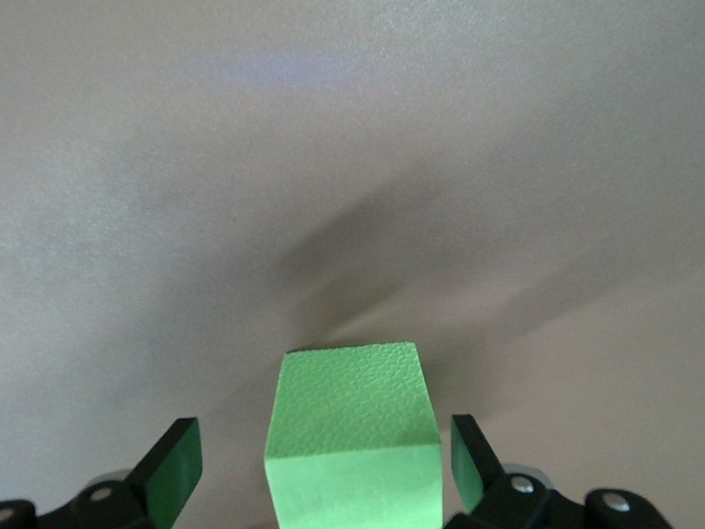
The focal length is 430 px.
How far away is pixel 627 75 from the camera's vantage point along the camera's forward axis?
15.3 cm

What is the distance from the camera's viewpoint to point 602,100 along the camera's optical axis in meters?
0.16

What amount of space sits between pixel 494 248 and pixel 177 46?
142mm

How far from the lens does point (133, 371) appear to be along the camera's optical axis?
0.20 m

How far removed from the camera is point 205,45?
0.15 m

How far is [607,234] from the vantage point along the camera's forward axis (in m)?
0.18

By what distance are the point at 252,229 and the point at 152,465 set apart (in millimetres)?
91

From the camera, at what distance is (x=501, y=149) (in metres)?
0.16

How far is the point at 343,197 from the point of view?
6.64 inches

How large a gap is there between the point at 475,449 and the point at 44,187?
7.16 inches

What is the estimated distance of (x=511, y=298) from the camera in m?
0.19

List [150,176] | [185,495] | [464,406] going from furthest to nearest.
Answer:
[464,406] > [150,176] > [185,495]

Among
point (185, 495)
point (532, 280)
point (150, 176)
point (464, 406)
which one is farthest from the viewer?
point (464, 406)

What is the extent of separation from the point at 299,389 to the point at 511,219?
0.360ft

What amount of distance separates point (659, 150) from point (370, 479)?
6.44 inches

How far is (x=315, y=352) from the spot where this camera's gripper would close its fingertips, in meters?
0.04

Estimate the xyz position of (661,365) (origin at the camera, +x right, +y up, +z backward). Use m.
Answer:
(0.148, -0.048, -0.204)

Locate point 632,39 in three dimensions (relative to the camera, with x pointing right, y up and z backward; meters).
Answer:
(0.098, 0.080, -0.149)

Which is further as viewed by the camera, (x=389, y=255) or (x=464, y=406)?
(x=464, y=406)

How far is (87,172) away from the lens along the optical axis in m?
0.16

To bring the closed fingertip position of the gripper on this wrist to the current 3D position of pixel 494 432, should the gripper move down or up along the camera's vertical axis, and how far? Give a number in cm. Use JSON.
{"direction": "down", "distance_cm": 2.5}

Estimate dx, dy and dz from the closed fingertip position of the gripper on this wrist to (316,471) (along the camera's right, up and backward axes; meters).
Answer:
(-0.002, -0.007, 0.025)

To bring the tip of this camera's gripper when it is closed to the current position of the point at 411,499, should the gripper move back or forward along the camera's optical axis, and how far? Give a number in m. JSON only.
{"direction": "back", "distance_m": 0.020}

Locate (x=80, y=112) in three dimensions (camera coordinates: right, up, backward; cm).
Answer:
(-10.0, 5.6, -15.4)

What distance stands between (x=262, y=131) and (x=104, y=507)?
0.408 feet

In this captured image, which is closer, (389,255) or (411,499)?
(411,499)
